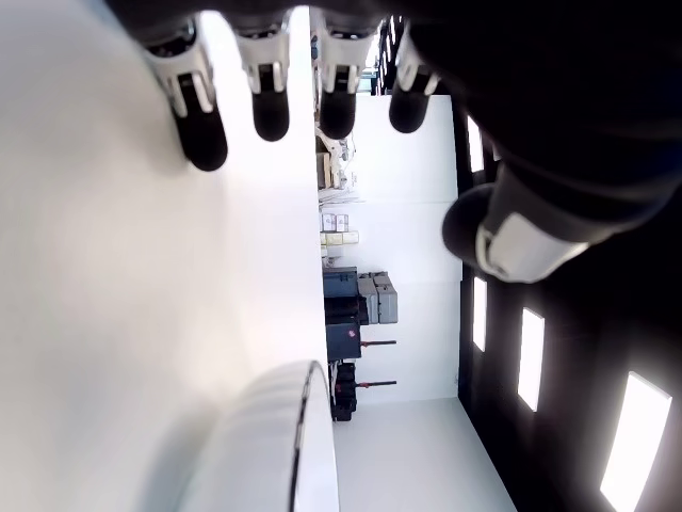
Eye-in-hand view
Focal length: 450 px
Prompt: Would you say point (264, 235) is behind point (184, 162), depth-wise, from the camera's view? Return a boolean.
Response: True

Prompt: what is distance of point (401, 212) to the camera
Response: 4.520 m.

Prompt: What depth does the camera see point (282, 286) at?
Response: 0.304 m.

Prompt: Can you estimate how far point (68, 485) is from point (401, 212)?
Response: 4.543 m.

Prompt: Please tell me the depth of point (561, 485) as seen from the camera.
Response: 2.550 m.

